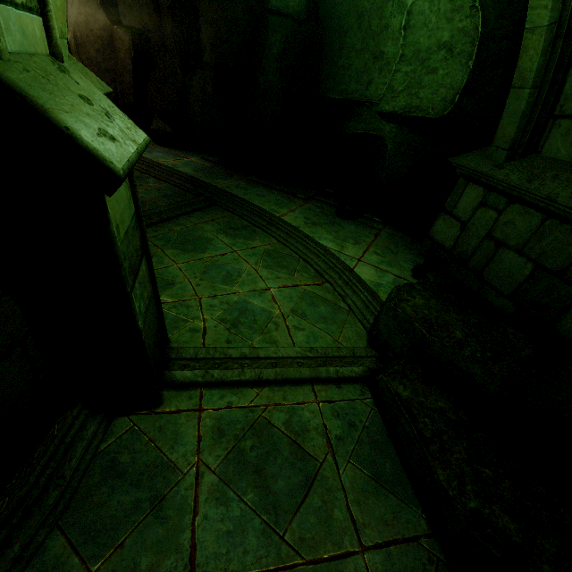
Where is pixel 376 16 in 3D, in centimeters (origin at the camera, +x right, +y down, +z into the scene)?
(157, -466, 494)

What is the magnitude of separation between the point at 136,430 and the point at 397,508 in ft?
7.58

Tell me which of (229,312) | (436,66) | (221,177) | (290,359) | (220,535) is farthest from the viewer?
(221,177)

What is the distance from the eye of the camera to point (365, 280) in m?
4.86

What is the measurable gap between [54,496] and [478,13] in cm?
681

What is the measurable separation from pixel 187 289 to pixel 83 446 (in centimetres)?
226

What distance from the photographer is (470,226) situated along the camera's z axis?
514 cm

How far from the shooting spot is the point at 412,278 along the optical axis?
5262 millimetres

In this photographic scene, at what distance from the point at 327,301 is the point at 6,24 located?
13.4 feet

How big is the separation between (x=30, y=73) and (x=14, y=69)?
98mm

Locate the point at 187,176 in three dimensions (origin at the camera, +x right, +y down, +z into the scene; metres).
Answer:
(-2.54, -2.81, 7.34)

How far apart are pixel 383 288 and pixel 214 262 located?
2.89 metres

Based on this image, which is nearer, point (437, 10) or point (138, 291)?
point (138, 291)

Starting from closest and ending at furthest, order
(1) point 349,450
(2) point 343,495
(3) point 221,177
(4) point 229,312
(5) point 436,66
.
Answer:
(2) point 343,495 → (1) point 349,450 → (4) point 229,312 → (5) point 436,66 → (3) point 221,177

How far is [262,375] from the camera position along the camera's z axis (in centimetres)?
311

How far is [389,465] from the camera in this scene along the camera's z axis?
105 inches

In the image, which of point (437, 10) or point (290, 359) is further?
point (437, 10)

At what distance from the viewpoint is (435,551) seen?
86.6 inches

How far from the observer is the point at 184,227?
18.6ft

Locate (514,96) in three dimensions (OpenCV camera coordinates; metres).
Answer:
(3.39, -2.82, 4.24)

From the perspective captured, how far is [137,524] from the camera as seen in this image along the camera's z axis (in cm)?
199

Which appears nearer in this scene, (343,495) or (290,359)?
(343,495)

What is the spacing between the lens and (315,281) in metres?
5.02
